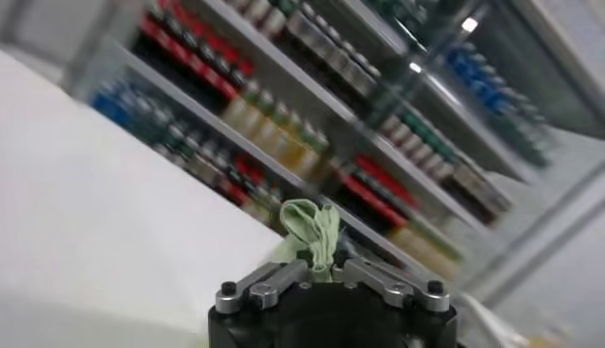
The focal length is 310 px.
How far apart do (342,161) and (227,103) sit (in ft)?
1.725

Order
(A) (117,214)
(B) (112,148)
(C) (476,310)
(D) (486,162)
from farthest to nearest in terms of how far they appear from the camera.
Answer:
(D) (486,162) → (C) (476,310) → (B) (112,148) → (A) (117,214)

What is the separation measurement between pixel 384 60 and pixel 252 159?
753 mm

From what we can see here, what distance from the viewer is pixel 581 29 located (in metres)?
1.167

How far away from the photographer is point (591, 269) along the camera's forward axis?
2448 mm

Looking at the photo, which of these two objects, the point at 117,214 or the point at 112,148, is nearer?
the point at 117,214

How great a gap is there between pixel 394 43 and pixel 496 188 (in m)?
0.881

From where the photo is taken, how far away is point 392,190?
1.482m

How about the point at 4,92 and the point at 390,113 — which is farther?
the point at 390,113

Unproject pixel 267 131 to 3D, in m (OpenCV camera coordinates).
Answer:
(-0.161, -0.189, 1.303)

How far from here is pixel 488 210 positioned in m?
1.582

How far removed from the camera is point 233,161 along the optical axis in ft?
4.570

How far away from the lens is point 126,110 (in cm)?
119.6

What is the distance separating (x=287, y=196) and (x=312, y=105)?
18.69 inches

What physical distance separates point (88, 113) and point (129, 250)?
0.945ft

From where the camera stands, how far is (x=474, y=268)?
1.590 meters

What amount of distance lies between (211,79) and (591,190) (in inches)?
106.55

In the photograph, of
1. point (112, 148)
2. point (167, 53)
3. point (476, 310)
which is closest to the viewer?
point (112, 148)

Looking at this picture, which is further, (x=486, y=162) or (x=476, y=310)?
(x=486, y=162)

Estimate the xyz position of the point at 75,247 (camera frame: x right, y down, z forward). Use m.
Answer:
(-0.252, 0.077, 0.336)

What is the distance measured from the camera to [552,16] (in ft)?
3.681

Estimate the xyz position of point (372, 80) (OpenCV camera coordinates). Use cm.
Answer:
(28.6, -40.7, 131.1)

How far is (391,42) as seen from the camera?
126.8 centimetres
